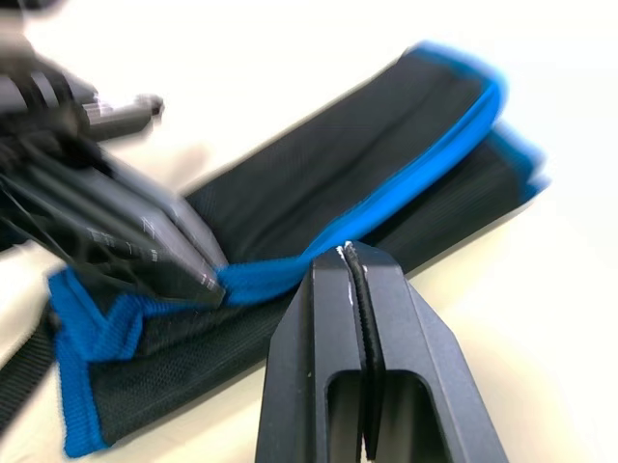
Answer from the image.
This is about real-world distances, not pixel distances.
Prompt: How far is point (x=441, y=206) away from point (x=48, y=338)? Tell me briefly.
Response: The distance separating point (x=441, y=206) and point (x=48, y=338) is roughly 6.0 in.

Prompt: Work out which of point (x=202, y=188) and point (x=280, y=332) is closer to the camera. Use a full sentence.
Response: Of point (x=202, y=188) and point (x=280, y=332), the lower depth value goes to point (x=280, y=332).

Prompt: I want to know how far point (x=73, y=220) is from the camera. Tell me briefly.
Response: The range from the camera to point (x=73, y=220) is 3.8 in.

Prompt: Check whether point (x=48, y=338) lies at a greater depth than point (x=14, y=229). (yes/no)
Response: Yes.

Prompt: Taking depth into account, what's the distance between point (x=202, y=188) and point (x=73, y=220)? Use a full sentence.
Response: A straight line from point (x=202, y=188) to point (x=73, y=220) would be 2.7 in long.

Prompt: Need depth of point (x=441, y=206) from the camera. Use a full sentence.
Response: In this image, the depth of point (x=441, y=206) is roughly 5.2 in.

